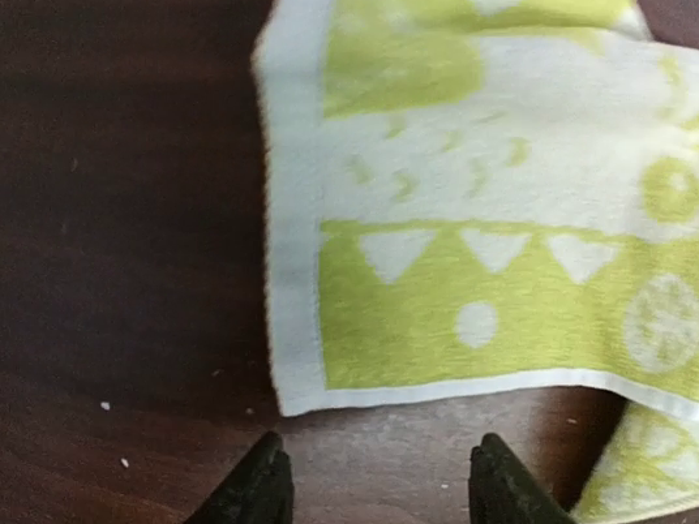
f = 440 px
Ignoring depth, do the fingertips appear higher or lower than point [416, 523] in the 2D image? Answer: Higher.
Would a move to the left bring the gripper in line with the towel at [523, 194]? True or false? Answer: False.
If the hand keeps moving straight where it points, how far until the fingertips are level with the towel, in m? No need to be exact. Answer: 0.06 meters.
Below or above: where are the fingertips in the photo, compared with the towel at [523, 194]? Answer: Below.
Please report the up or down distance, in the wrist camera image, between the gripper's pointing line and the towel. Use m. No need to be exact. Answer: 0.04 meters up.
